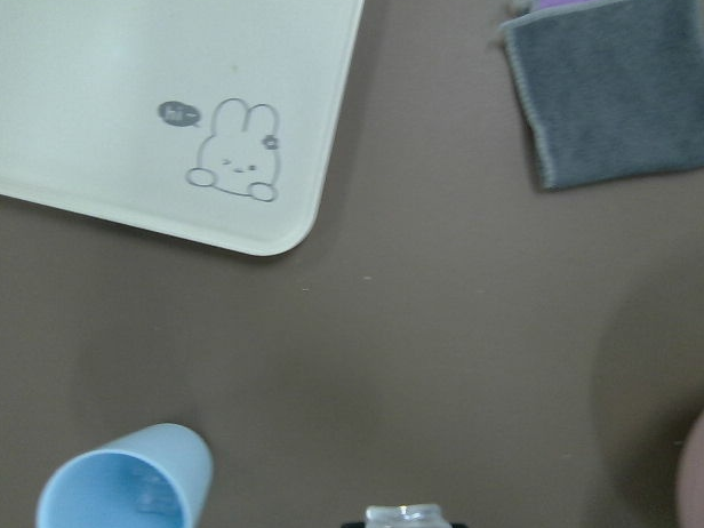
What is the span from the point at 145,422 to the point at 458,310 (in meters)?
0.219

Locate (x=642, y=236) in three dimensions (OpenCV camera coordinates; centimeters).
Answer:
(19.3, -1.9, 34.7)

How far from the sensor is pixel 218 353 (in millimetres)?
350

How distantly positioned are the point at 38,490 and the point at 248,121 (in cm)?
28.1

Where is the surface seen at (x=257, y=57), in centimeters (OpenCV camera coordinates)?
(-6.3, -13.7, 35.2)

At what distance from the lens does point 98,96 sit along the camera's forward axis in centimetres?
35.4

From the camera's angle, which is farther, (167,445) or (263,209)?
(263,209)

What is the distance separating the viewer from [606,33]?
1.116ft

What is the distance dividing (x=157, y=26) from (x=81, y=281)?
17.7cm

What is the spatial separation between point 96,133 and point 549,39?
0.995ft

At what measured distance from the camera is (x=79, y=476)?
0.962ft

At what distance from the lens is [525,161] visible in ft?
1.145

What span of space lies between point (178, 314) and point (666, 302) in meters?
0.323

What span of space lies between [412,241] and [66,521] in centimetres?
25.6

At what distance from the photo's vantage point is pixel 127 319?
1.153 ft

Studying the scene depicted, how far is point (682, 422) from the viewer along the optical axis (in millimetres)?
344

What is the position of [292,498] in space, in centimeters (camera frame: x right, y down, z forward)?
(-3.9, 15.4, 34.7)

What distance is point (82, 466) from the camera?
0.292 metres

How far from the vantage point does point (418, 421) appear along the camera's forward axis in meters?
0.347

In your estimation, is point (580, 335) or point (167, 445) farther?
point (580, 335)

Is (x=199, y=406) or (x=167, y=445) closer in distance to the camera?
(x=167, y=445)
